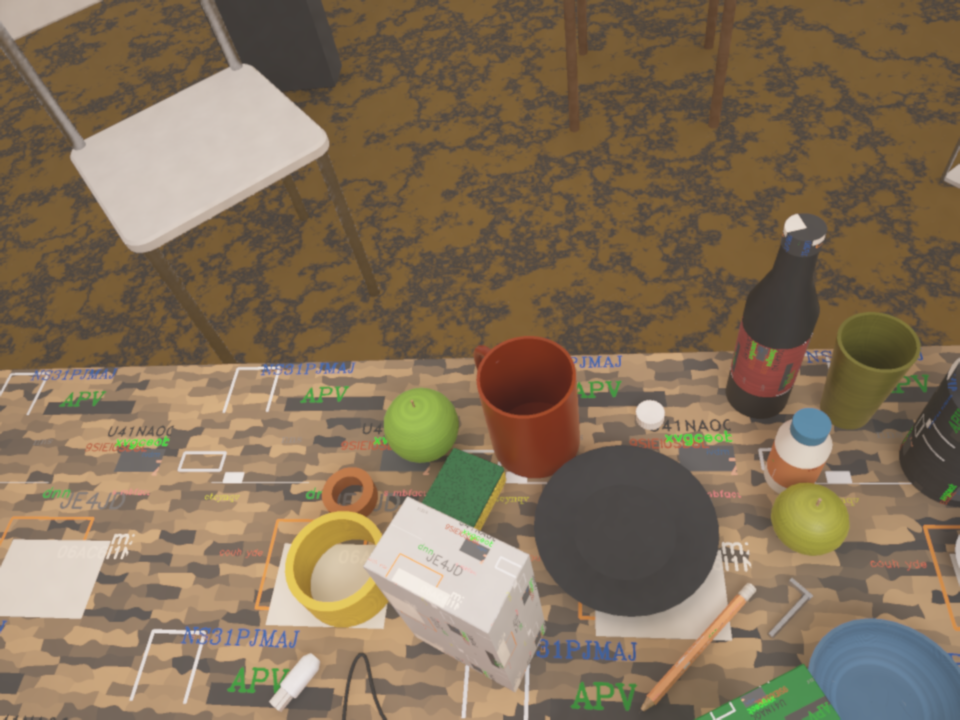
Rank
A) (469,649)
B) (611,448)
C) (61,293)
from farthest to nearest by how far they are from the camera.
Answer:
(61,293)
(611,448)
(469,649)

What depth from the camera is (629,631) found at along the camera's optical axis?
62.1cm

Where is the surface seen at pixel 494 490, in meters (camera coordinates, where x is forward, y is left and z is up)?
(0.694, -0.014, -0.124)

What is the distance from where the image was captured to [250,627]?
0.669m

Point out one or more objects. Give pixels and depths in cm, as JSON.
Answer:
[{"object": "cap", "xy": [650, 415], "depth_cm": 72.7}, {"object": "plate", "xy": [626, 530], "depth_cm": 66.9}]

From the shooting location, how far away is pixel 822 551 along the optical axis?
1.989ft

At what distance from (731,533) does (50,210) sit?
2.257 metres

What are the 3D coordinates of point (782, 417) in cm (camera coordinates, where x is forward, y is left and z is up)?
(71.8, -29.8, -5.7)

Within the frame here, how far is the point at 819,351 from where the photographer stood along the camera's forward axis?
75.7cm

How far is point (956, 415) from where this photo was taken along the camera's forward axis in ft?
1.860

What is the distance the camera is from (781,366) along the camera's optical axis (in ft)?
2.127

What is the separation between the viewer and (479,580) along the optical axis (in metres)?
0.486

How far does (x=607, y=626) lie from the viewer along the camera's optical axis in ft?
2.052

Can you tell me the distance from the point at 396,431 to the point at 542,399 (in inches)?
6.24

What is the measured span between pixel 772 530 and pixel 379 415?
15.95 inches

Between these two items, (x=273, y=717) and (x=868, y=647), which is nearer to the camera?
(x=868, y=647)

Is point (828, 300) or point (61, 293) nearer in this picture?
point (828, 300)

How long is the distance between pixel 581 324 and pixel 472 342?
253 millimetres
